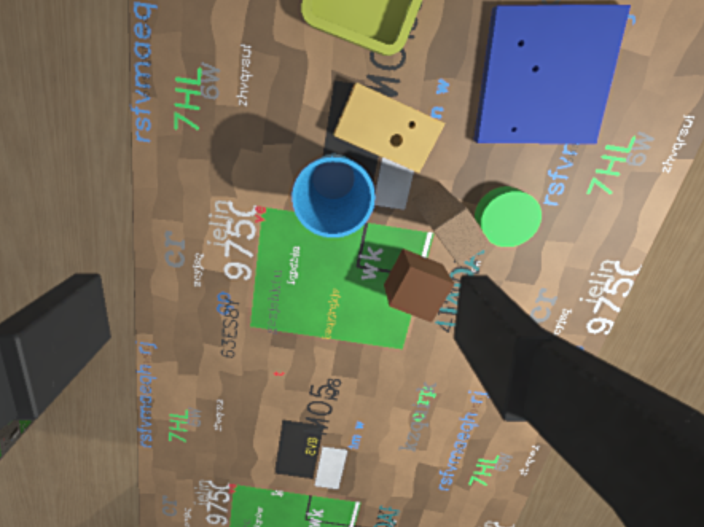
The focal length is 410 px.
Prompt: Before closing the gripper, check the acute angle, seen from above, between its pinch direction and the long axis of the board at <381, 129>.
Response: About 23 deg

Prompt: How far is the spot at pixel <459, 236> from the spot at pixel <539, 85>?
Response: About 15.4 centimeters

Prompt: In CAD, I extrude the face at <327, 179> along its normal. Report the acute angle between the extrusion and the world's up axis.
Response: About 0 deg

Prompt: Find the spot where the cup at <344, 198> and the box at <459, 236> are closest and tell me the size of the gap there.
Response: About 4.6 centimeters

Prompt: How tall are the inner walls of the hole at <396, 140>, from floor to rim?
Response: About 1.6 centimeters

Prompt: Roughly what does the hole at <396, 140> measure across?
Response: About 1.2 centimeters

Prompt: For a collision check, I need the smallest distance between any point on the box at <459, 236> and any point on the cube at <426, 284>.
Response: About 3.1 centimeters

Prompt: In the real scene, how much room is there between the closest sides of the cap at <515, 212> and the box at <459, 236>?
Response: About 1.6 centimeters

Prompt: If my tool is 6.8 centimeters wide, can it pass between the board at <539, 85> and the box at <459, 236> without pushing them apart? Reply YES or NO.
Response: NO

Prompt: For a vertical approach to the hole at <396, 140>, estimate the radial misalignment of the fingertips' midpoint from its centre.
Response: About 7.1 centimeters

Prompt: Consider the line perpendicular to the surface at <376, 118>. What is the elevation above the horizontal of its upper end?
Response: About 90 deg

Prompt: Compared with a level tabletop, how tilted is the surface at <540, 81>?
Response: About 1 deg

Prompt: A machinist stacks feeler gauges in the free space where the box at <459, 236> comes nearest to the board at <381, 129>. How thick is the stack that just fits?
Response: About 2.1 centimeters

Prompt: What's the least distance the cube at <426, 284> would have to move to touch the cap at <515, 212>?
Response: About 4.8 centimeters

